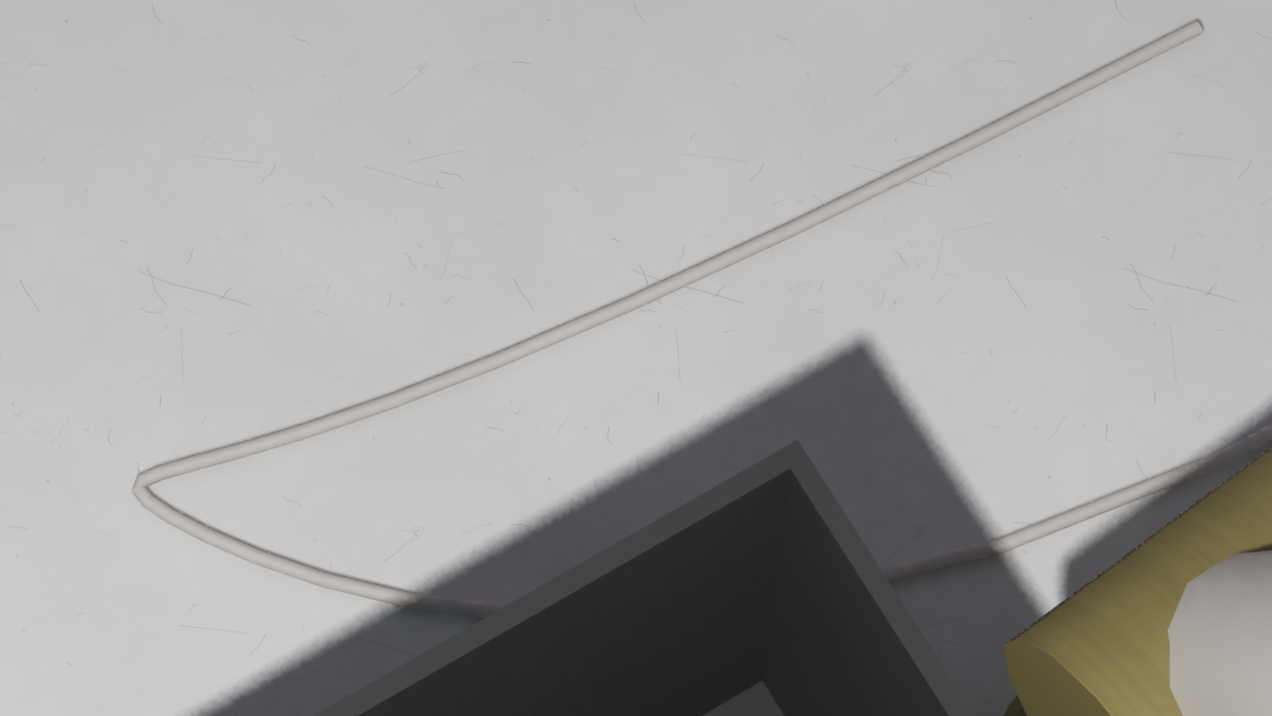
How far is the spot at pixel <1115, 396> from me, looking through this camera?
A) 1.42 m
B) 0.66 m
A
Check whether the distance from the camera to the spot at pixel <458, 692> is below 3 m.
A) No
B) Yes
B
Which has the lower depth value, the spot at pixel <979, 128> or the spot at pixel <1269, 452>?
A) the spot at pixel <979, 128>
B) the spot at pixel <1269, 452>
B
